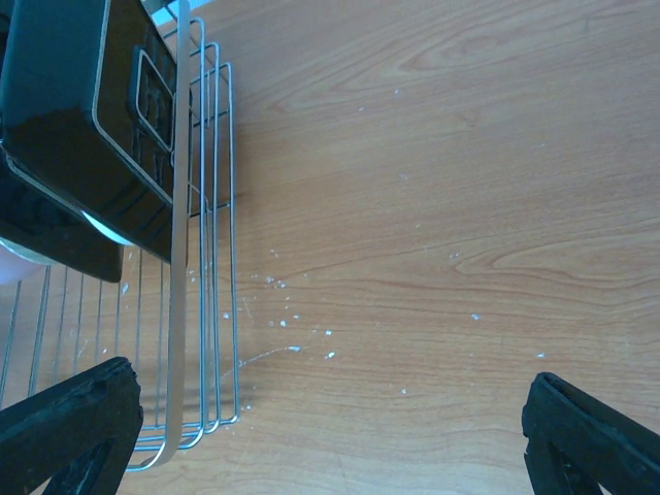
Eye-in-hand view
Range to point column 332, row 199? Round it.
37 centimeters.
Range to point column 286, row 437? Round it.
33 centimeters.
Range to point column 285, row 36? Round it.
45 centimeters.
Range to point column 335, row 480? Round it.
30 centimeters.
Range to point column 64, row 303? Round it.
49 centimeters.
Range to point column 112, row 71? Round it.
25 centimeters.
